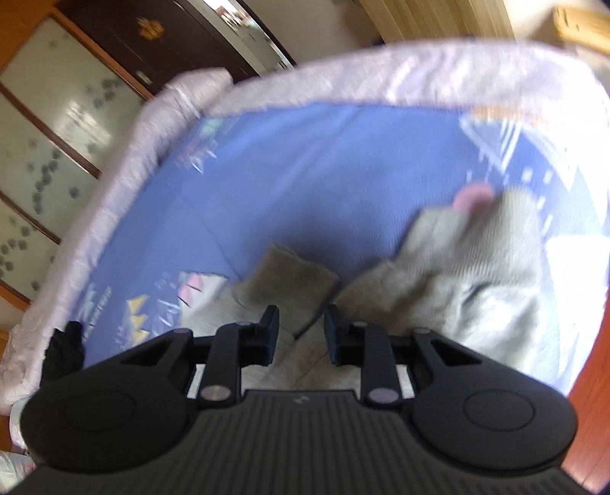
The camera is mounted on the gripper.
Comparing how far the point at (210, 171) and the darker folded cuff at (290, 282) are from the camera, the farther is the point at (210, 171).
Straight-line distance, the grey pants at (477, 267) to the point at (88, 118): 223.4cm.
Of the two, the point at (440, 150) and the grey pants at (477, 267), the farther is the point at (440, 150).
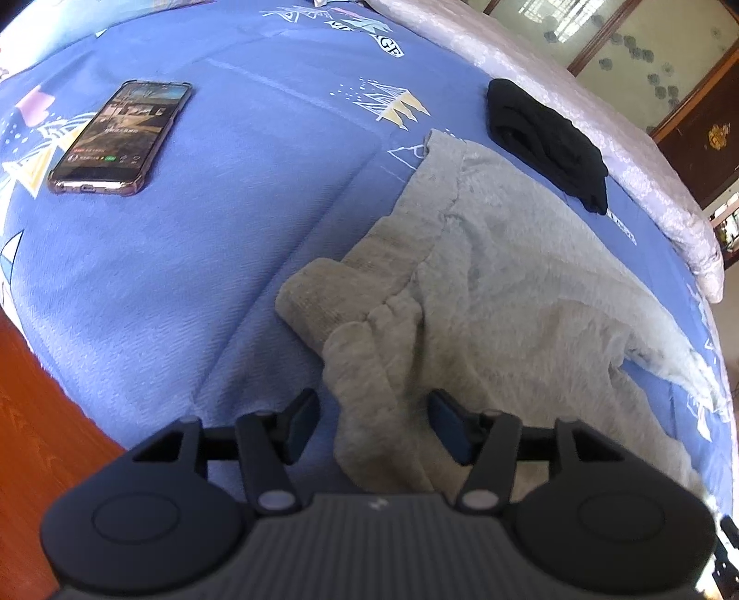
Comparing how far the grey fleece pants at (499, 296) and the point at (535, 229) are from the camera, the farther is the point at (535, 229).
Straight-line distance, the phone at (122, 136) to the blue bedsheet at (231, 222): 11.4cm.
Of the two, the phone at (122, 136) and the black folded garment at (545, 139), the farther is the black folded garment.
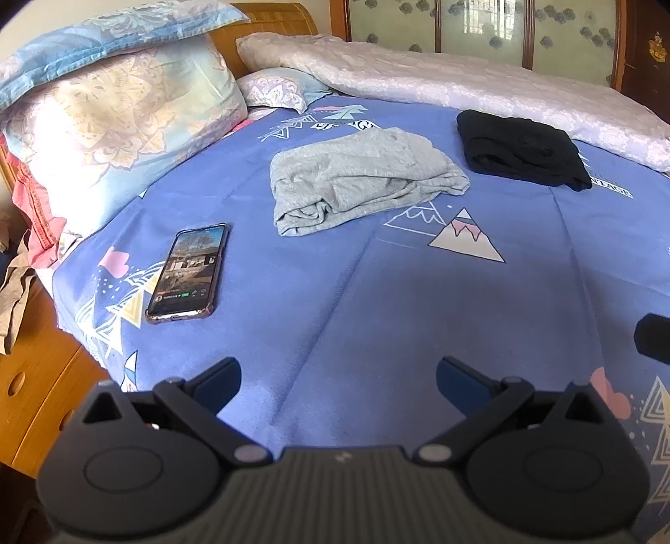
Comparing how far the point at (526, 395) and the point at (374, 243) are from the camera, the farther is the point at (374, 243).
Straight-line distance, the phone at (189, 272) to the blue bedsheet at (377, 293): 19.1cm.
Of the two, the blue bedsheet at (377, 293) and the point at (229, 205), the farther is the point at (229, 205).
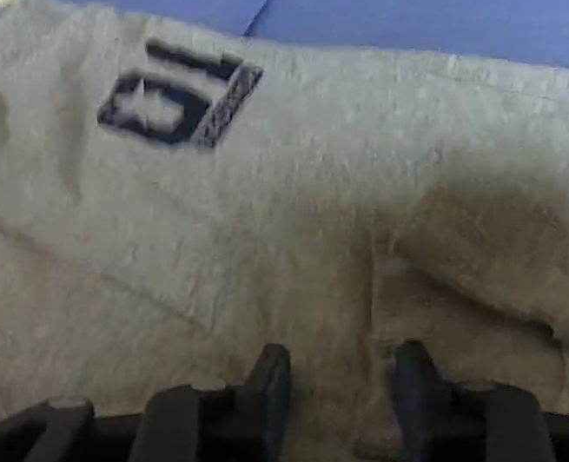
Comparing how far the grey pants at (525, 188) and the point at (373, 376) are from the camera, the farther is the grey pants at (525, 188).
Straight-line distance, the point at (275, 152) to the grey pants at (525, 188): 8.4cm.
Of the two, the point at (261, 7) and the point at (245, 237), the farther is the point at (261, 7).
